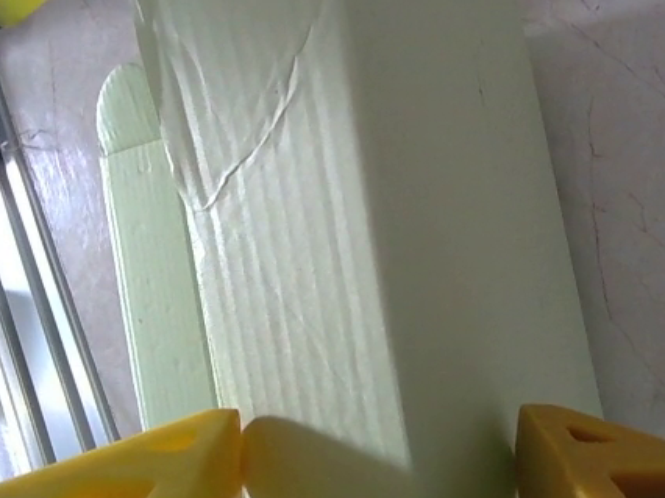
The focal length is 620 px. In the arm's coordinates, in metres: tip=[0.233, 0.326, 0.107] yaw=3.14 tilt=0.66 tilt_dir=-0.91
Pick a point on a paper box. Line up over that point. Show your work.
Paper box: at (337, 67)
Going straight down, the gripper lands at: (380, 442)
Error right in the image ≈ 0.004 m
Error up in the image ≈ 0.052 m
Image right, in the arm's axes = (cos(yaw), sin(yaw)) = (cos(3.14), sin(3.14)) = (-1.000, 0.002)
Image up, in the arm's axes = (-sin(yaw), cos(yaw)) = (-0.002, -1.000)
Move = error right × image right + error up × image up = 0.004 × (-1.000, 0.002) + 0.052 × (-0.002, -1.000) = (-0.004, -0.052) m
New position = tip + move = (0.233, 0.326) + (-0.004, -0.052) = (0.229, 0.274) m
Length of the move = √((-0.004)² + (-0.052)²) = 0.052 m
Lined up already (within 0.02 m)? 0.052 ≥ 0.02, so no
